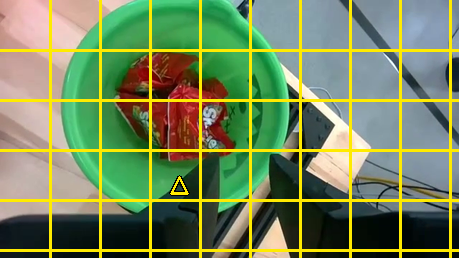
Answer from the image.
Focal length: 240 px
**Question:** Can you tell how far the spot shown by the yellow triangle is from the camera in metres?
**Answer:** 0.075 m

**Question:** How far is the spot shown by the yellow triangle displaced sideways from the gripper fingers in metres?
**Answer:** left: 0.026 m

